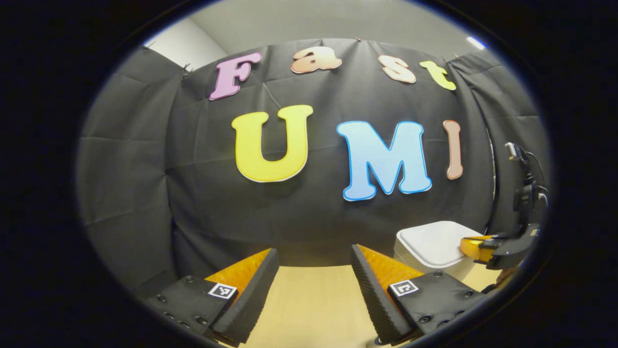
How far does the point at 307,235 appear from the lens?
62.8 centimetres

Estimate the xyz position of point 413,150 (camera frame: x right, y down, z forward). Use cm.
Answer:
(46.8, -12.3, 60.0)

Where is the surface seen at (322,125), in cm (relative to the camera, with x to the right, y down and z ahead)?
(5.8, -23.4, 64.5)

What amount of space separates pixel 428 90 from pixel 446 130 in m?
0.285

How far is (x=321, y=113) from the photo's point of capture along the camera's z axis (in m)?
0.649

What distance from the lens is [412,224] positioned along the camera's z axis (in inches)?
23.13

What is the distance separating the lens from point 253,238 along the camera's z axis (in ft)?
2.117

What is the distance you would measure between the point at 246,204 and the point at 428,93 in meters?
1.168

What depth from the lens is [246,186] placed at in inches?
25.65

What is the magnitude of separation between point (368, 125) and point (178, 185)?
41.12 inches

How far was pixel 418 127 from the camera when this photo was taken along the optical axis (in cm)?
60.3

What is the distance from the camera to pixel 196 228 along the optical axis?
2.193 feet

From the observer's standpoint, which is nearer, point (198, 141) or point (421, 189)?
point (421, 189)

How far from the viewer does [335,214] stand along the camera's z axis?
62.2 cm

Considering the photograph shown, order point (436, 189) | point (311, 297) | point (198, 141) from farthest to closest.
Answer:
point (198, 141), point (436, 189), point (311, 297)

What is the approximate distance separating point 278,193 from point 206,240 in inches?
21.02

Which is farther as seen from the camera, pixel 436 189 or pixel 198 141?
pixel 198 141

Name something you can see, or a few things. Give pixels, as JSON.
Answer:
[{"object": "rounded-square lid", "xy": [435, 244]}]
